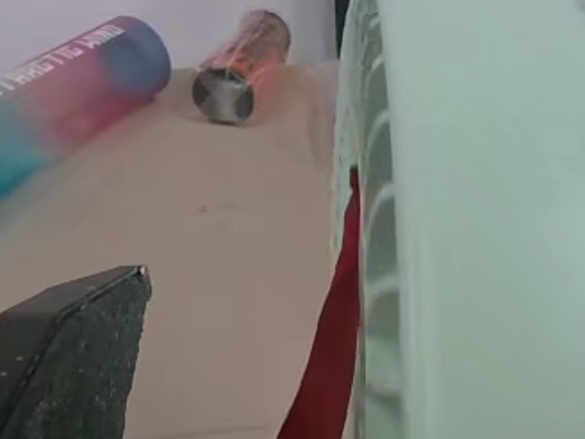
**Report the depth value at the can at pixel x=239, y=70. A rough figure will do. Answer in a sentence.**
Seen from the camera, the can at pixel x=239, y=70 lies at a depth of 51 cm.

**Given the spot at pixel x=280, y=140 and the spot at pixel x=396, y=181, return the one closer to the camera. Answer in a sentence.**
Of the two, the spot at pixel x=280, y=140 and the spot at pixel x=396, y=181, the one nearest the camera is the spot at pixel x=396, y=181.

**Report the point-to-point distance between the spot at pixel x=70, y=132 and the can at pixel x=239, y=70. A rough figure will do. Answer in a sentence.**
Going straight from the spot at pixel x=70, y=132 to the can at pixel x=239, y=70 covers 13 cm.

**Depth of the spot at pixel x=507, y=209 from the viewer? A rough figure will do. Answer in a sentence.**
Looking through the camera, the spot at pixel x=507, y=209 is about 6 cm away.

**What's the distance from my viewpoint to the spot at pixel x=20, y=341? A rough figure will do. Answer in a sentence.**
From the lens, the spot at pixel x=20, y=341 is about 7 cm away.

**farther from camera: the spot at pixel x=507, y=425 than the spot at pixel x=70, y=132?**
No

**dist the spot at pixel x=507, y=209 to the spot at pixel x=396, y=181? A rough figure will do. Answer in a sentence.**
The spot at pixel x=507, y=209 and the spot at pixel x=396, y=181 sit about 1 cm from each other.

